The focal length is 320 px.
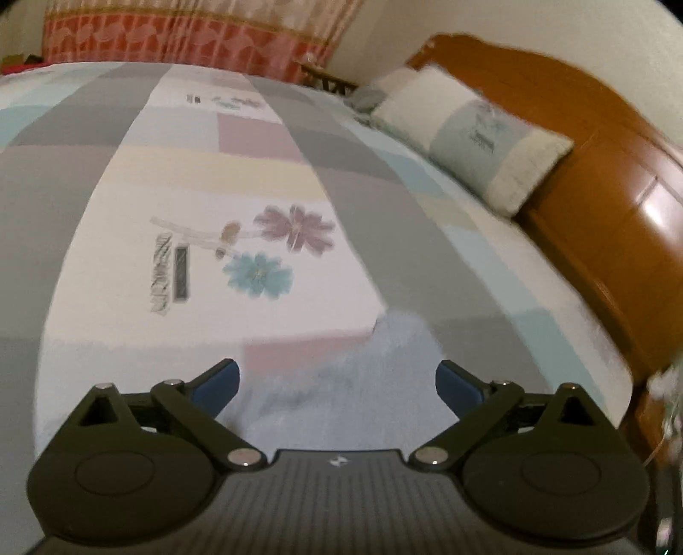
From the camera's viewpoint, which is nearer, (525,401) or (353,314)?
(525,401)

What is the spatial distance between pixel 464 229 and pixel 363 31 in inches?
82.40

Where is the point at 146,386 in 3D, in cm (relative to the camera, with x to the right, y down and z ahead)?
(-11.3, 5.7, 15.7)

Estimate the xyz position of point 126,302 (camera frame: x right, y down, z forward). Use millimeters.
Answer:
(-146, 10, 185)

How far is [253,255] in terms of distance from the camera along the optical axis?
0.870 ft

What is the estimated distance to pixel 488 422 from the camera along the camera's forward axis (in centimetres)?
7.3

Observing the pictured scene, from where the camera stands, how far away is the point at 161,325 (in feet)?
0.614

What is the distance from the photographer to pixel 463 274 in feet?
1.219

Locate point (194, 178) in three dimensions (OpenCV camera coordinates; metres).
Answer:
(-0.155, -0.118, 0.304)

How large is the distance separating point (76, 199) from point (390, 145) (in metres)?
0.571

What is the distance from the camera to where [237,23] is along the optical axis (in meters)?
1.419

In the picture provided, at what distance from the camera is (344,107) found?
701mm

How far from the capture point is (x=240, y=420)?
0.538 ft

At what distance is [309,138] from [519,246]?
1.388 ft

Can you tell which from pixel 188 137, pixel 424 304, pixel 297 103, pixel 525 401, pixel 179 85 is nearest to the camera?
pixel 525 401

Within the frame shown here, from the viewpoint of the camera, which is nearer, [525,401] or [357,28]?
[525,401]

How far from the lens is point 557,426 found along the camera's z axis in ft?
0.201

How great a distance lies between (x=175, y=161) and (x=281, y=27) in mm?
1974

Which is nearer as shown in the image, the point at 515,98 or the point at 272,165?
the point at 272,165

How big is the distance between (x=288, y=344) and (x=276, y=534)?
0.183 m

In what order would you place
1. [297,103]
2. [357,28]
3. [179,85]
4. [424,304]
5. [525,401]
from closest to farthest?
[525,401] → [424,304] → [179,85] → [297,103] → [357,28]

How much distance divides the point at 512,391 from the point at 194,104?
57.4cm

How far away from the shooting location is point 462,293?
1.127ft
